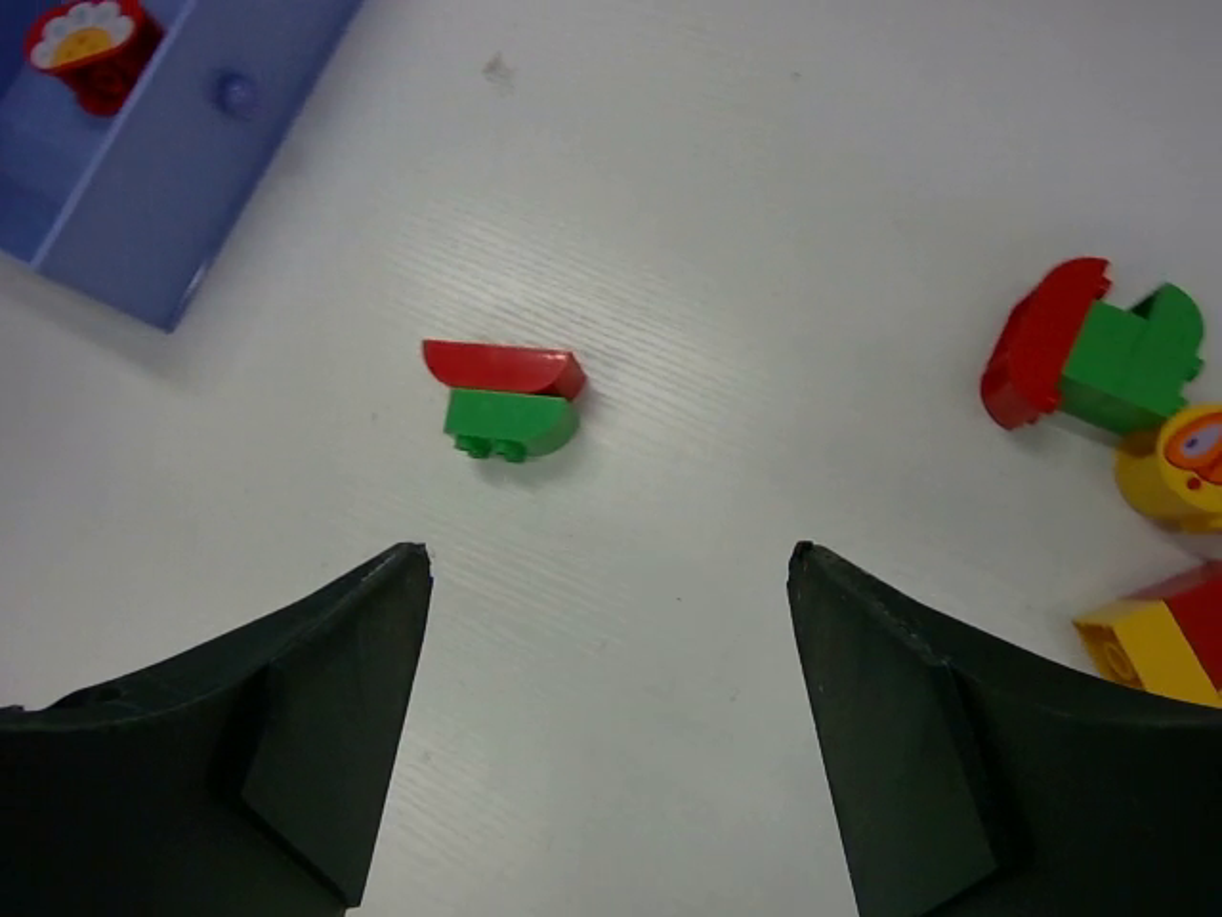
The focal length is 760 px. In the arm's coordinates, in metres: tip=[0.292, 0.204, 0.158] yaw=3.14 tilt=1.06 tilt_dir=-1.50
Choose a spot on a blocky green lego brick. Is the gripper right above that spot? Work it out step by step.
Blocky green lego brick: pixel (506, 425)
Going straight down, the gripper lands at: (667, 584)
Gap right in the picture ≈ -0.059 m
Gap up in the picture ≈ 0.061 m
Picture right, in the arm's axes = (cos(yaw), sin(yaw)) = (cos(3.14), sin(3.14)) = (-1.000, 0.002)
Picture up, in the arm's axes = (-sin(yaw), cos(yaw)) = (-0.002, -1.000)
Move = gap right × picture right + gap up × picture up = -0.059 × (-1.000, 0.002) + 0.061 × (-0.002, -1.000) = (0.059, -0.061) m
Target = tip + move = (0.292, 0.204) + (0.059, -0.061) = (0.351, 0.143) m
Length of the move = √(0.059² + (-0.061)²) = 0.085 m
Lined up (within 0.02 m)? 0.085 ≥ 0.02, so no
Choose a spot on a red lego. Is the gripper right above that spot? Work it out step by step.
Red lego: pixel (1020, 381)
Going straight down, the gripper lands at: (667, 584)
Gap right in the picture ≈ 0.131 m
Gap up in the picture ≈ 0.069 m
Picture right, in the arm's axes = (cos(yaw), sin(yaw)) = (cos(3.14), sin(3.14)) = (-1.000, 0.002)
Picture up, in the arm's axes = (-sin(yaw), cos(yaw)) = (-0.002, -1.000)
Move = gap right × picture right + gap up × picture up = 0.131 × (-1.000, 0.002) + 0.069 × (-0.002, -1.000) = (-0.131, -0.069) m
Target = tip + move = (0.292, 0.204) + (-0.131, -0.069) = (0.161, 0.135) m
Length of the move = √((-0.131)² + (-0.069)²) = 0.148 m
Lined up (within 0.02 m)? 0.148 ≥ 0.02, so no
